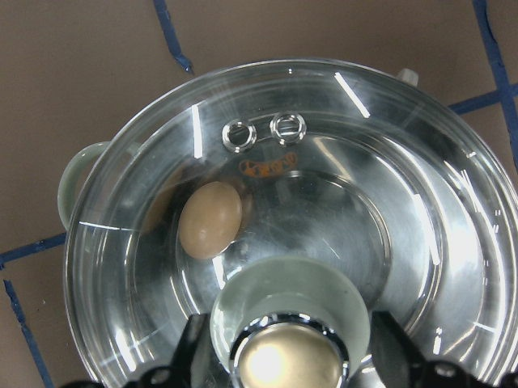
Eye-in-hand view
Could you tell me the width of the egg at [211, 216]? Give it in inches.
Approximately 1.6 in.

